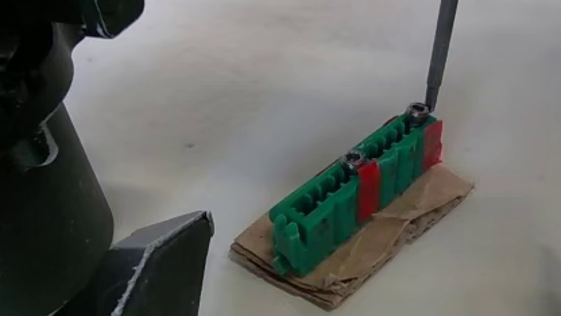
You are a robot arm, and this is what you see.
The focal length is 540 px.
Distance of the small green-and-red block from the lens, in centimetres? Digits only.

10.4

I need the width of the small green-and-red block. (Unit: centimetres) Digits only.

1.4

